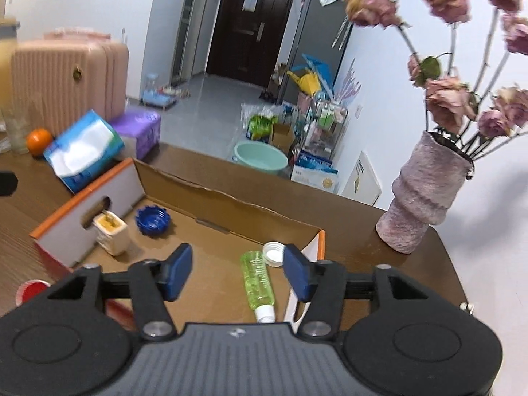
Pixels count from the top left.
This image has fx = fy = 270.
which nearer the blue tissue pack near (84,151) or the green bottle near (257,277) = green bottle
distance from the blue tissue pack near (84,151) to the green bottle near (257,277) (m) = 0.349
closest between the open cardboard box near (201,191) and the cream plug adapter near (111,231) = cream plug adapter
